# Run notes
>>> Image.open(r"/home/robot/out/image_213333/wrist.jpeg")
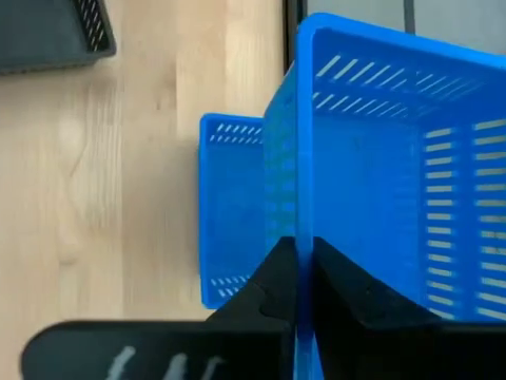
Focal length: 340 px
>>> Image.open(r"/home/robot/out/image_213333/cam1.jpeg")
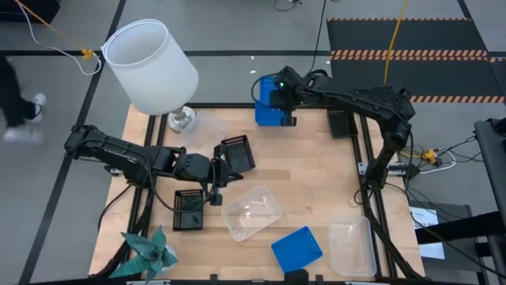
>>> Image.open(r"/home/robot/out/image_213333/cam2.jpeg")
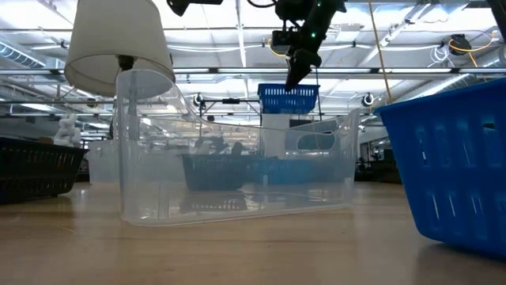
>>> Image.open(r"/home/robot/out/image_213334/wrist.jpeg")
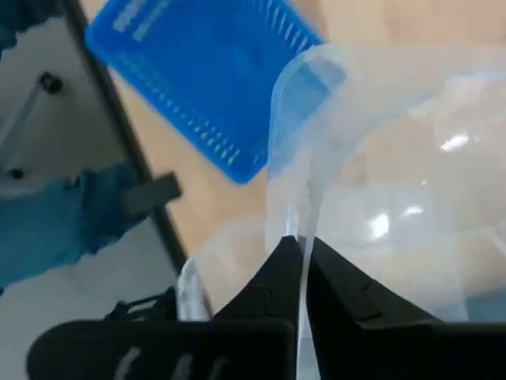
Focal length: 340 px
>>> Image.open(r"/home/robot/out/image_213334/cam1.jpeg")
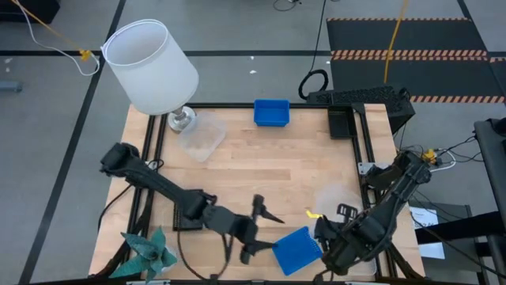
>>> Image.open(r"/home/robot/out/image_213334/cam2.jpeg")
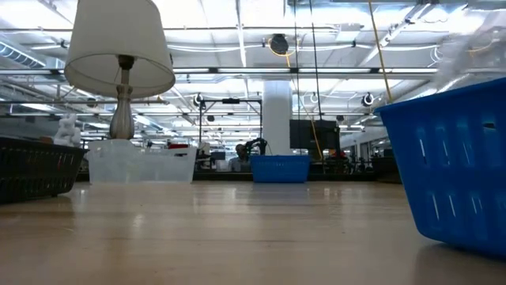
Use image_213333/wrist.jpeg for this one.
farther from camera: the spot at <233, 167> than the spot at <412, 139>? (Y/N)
Y
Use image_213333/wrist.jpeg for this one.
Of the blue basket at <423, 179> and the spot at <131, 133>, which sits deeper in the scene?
Seen from the camera, of the blue basket at <423, 179> and the spot at <131, 133> the further one is the spot at <131, 133>.
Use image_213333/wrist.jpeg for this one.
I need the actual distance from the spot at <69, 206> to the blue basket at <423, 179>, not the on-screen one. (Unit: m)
The segment joining the spot at <69, 206> and the blue basket at <423, 179> has a length of 0.255 meters.
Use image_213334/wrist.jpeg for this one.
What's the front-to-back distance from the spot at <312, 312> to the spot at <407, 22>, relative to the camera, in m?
The spot at <407, 22> is farther from the camera than the spot at <312, 312> by 0.187 meters.
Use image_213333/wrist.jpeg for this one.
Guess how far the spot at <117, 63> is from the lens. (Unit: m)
The estimated depth of the spot at <117, 63> from the camera is 0.294 meters.
